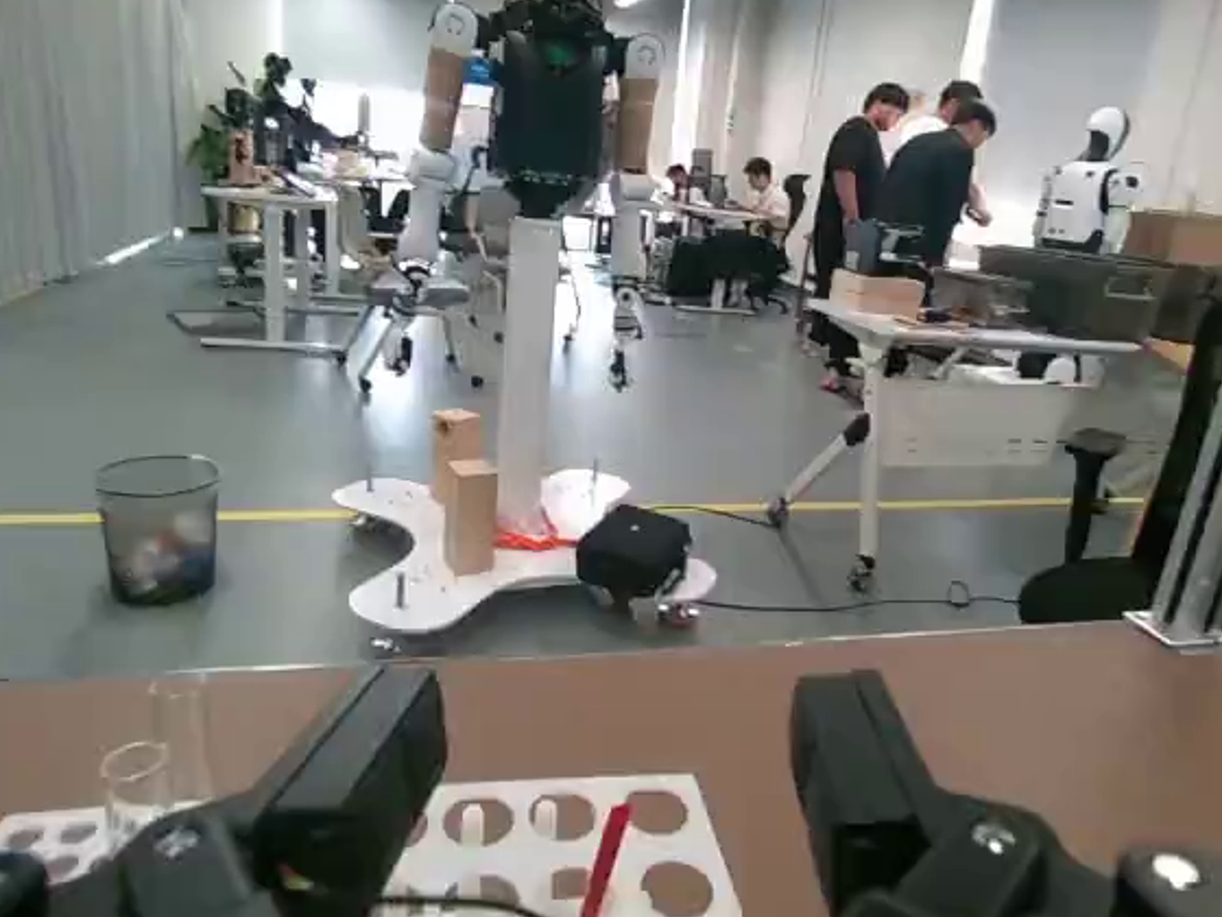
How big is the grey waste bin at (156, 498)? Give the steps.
Physical span: about 34.1 cm
Edges: (158, 457), (158, 603)
Span in pixels = 603 - 457 = 146 px
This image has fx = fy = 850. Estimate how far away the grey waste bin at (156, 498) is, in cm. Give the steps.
Distance = focal length * physical span / span in pixels = 850 * 34.1 / 146 = 198.5 cm
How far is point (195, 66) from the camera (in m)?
6.56
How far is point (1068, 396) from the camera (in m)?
2.58
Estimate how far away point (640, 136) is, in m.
1.99
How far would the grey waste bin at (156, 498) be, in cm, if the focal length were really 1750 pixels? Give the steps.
Distance = focal length * physical span / span in pixels = 1750 * 34.1 / 146 = 408.7 cm
